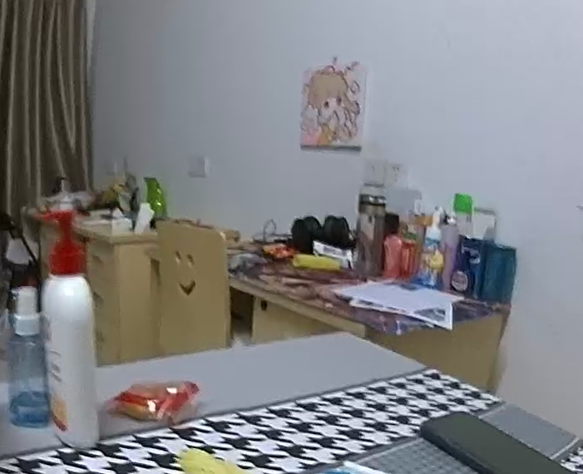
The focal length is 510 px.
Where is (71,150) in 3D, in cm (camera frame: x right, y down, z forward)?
(-161.2, -72.8, 361.5)

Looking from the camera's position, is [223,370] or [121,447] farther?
[223,370]

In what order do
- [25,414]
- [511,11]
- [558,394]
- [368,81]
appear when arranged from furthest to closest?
1. [368,81]
2. [511,11]
3. [558,394]
4. [25,414]

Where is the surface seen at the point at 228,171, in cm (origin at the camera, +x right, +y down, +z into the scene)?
(-27.1, -29.4, 225.8)

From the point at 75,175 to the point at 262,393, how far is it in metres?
3.545

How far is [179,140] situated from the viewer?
2608mm

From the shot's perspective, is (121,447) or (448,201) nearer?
(121,447)

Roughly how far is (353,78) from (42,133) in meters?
2.729

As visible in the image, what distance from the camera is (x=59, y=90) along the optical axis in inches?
138.78

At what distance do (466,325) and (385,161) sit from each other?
0.645m

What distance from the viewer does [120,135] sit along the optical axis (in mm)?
3236

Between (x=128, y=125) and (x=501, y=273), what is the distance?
257.8 centimetres

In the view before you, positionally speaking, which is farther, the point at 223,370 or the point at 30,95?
the point at 30,95

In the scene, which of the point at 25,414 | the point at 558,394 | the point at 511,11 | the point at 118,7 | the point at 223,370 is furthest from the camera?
the point at 118,7

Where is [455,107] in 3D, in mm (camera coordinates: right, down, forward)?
(462, -384, 1380)

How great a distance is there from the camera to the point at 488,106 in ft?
4.259

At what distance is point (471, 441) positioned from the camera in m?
0.437

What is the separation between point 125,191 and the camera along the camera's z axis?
9.550 ft

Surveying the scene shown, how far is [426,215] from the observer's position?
1394 millimetres

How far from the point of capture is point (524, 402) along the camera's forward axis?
1.189m

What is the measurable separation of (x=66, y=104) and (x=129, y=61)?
78.0cm

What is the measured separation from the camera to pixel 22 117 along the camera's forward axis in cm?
336.6

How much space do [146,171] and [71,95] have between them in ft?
4.137
